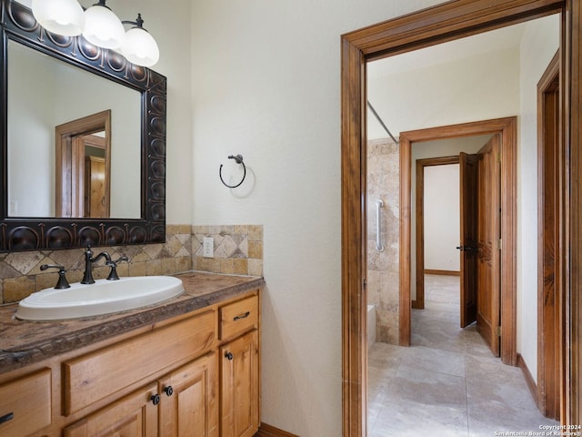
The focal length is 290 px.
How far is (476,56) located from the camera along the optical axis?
251cm

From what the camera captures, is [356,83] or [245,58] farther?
[245,58]

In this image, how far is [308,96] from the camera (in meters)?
1.45

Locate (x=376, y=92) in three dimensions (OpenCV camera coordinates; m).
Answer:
(0.88, -1.31, 2.97)

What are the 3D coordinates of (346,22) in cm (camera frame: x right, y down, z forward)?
(26, -93, 136)

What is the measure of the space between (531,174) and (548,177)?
0.32m

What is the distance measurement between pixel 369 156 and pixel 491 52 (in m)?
1.29

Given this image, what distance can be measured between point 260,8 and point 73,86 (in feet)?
3.38

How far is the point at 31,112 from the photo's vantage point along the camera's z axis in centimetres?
114

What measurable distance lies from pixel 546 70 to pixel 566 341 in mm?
1555

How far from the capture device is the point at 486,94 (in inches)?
96.3

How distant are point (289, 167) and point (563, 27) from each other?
119cm

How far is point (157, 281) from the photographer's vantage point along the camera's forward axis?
136cm

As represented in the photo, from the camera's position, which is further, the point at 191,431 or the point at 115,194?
the point at 115,194

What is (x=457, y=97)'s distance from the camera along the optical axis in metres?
2.56

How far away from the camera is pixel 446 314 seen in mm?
3682

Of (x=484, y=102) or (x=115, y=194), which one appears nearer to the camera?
(x=115, y=194)

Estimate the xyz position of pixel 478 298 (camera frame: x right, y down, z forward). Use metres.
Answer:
(2.06, 0.87, 3.15)

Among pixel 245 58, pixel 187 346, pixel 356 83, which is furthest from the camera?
pixel 245 58

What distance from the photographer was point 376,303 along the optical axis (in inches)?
113

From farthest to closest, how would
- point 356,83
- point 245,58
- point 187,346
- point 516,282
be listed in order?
point 516,282
point 245,58
point 356,83
point 187,346

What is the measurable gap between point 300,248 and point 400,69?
2.33 meters

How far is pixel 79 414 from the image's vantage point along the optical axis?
2.58 feet
